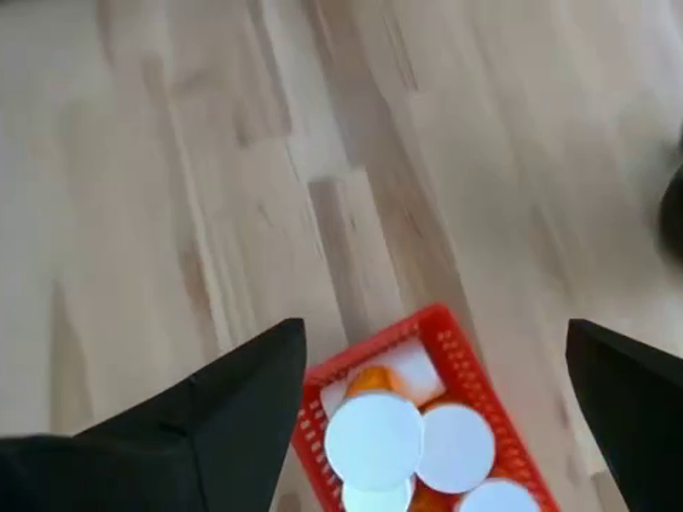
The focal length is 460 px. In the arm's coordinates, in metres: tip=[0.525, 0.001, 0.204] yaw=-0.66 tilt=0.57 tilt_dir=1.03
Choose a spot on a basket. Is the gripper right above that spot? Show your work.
Basket: at (430, 324)
Where the gripper would land: (437, 347)
Error right in the picture: about -0.004 m
Error up in the picture: about 0.013 m
Picture right, in the arm's axes = (cos(yaw), sin(yaw)) = (cos(-0.66), sin(-0.66)) = (0.790, -0.613)
Picture up, in the arm's axes = (-sin(yaw), cos(yaw)) = (0.613, 0.790)
Move = error right * picture right + error up * picture up = -0.004 * (0.790, -0.613) + 0.013 * (0.613, 0.790) = (0.005, 0.013) m
New position = tip + move = (0.525, 0.001) + (0.005, 0.013) = (0.530, 0.014) m
Length of the move = sqrt(0.005^2 + 0.013^2) = 0.014 m
Lined up (within 0.02 m)? 0.014 < 0.02, so yes
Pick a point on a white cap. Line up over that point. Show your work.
White cap: at (373, 435)
Where the gripper would land: (437, 347)
Error right in the picture: about -0.029 m
Error up in the picture: about -0.040 m
Picture right, in the arm's axes = (cos(yaw), sin(yaw)) = (cos(-0.66), sin(-0.66)) = (0.790, -0.613)
Picture up, in the arm's axes = (-sin(yaw), cos(yaw)) = (0.613, 0.790)
Move = error right * picture right + error up * picture up = -0.029 * (0.790, -0.613) + (-0.040) * (0.613, 0.790) = (-0.047, -0.014) m
New position = tip + move = (0.525, 0.001) + (-0.047, -0.014) = (0.478, -0.013) m
Length of the move = sqrt((-0.047)^2 + (-0.014)^2) = 0.049 m
Lined up before the move (within 0.02 m)? 0.049 >= 0.02, so no
